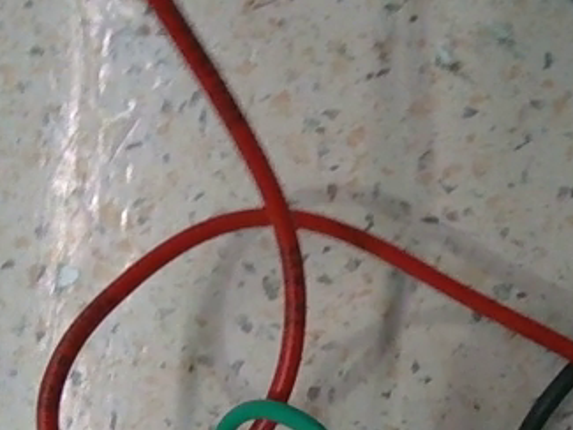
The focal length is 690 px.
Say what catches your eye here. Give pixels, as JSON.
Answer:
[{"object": "short green cable", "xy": [300, 427]}]

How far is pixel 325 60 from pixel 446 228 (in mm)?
38

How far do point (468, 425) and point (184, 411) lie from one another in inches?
2.02

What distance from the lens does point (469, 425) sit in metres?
0.117

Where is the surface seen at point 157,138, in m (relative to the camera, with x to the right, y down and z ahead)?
(-0.023, -0.014, 0.133)

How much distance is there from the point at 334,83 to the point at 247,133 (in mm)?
18

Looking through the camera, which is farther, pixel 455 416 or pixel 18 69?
pixel 18 69

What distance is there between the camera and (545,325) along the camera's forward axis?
118 millimetres

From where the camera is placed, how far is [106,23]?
13.7cm

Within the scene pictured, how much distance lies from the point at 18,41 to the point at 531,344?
4.35 inches

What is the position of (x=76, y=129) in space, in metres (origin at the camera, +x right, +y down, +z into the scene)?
(-0.039, -0.015, 0.135)

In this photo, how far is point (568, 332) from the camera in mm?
117

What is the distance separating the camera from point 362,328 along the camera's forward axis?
123 millimetres

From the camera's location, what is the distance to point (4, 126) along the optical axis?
13.7 centimetres

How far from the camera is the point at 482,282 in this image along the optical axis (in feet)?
0.396

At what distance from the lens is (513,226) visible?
121mm
